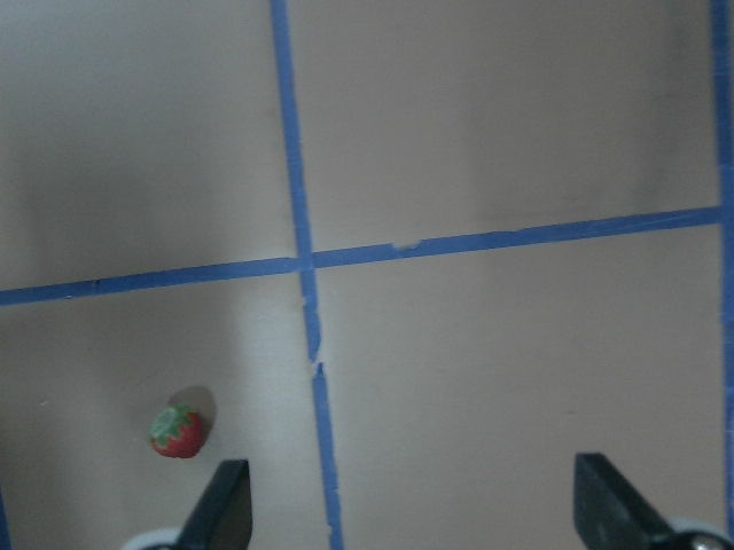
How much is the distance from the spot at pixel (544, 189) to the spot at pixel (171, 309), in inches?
9.5 in.
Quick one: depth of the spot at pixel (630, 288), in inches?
12.2 in.
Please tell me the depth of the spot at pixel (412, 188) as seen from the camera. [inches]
12.5 in.
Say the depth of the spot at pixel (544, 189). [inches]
12.2 in.
